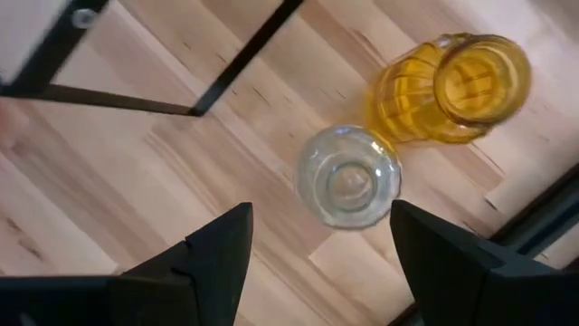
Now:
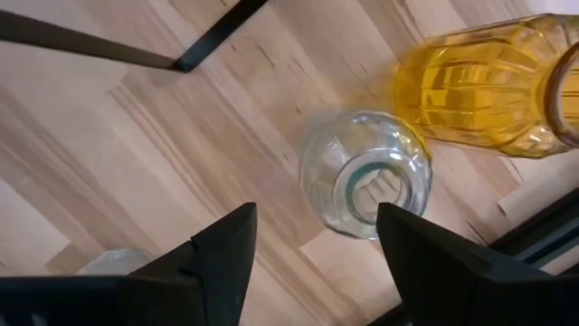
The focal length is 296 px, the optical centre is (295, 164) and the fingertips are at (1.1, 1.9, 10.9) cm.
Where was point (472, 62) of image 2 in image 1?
[400, 76]
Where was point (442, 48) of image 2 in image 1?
[390, 68]
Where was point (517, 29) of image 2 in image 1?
[423, 48]
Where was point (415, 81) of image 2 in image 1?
[377, 97]
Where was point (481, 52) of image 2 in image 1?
[404, 67]
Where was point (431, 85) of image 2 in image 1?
[384, 98]
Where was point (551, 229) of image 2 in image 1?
[539, 217]
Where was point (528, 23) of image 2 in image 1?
[430, 43]
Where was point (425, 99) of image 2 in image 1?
[383, 110]
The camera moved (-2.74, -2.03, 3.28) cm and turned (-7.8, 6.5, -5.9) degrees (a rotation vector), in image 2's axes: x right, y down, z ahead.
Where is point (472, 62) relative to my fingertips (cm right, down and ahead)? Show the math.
Same point in image 1: (400, 76)
Lens distortion: small
Corrected for the turn = (400, 76) rotated by (7.8, -6.5, 5.9) degrees = (378, 44)
Parallax in x = 378 - 472 = -94 px
Pixels from centre = 378 - 295 = 83 px
Depth = (focal length * move right - pixels from centre * move ahead) / parallax = (296 * (-2.74) - 83 * 3.28) / (-94) = (-811.04 - 272.24) / (-94) = -1083.28 / (-94) = 11.5 cm
Right of the camera = (x - centre x) * depth / focal length = (472 - 295) * 11.5 / 296 = 6.9 cm
Down from the camera = (y - centre y) * depth / focal length = (62 - 164) * 11.5 / 296 = -4.0 cm
From the fingertips = (right, down, depth) - fingertips = (6.9, -4.0, 11.5) - (1.1, 1.9, 10.9) = (5.8, -5.9, 0.6) cm
Is that point where the fingertips would close? no
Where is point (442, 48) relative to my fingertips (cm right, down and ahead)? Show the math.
Same point in image 1: (390, 68)
Lens distortion: small
Corrected for the turn = (390, 68) rotated by (7.8, -6.5, 5.9) degrees = (370, 34)
Parallax in x = 370 - 442 = -72 px
Pixels from centre = 370 - 295 = 75 px
Depth = (focal length * move right - pixels from centre * move ahead) / parallax = (296 * (-2.74) - 75 * 3.28) / (-72) = (-811.04 - 246) / (-72) = -1057.04 / (-72) = 14.7 cm
Right of the camera = (x - centre x) * depth / focal length = (442 - 295) * 14.7 / 296 = 7.3 cm
Down from the camera = (y - centre y) * depth / focal length = (48 - 164) * 14.7 / 296 = -5.8 cm
From the fingertips = (right, down, depth) - fingertips = (7.3, -5.8, 14.7) - (1.1, 1.9, 10.9) = (6.2, -7.7, 3.8) cm
Is that point where the fingertips would close? no
